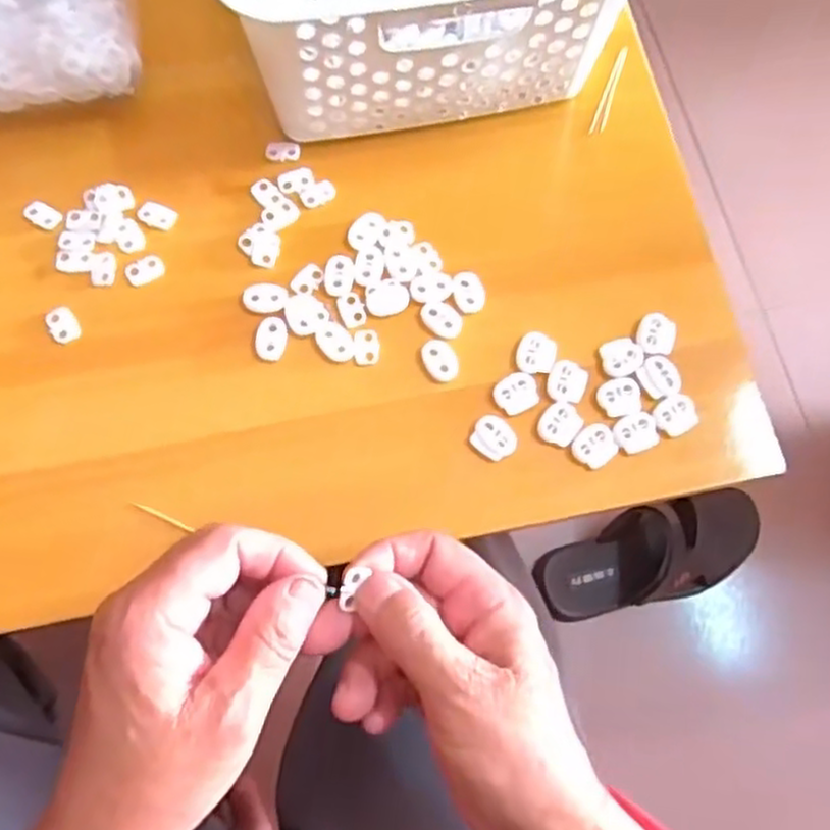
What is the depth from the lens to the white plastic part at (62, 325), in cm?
40.0
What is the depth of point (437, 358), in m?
0.394
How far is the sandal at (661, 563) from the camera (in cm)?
83.4
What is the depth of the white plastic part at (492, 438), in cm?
38.5
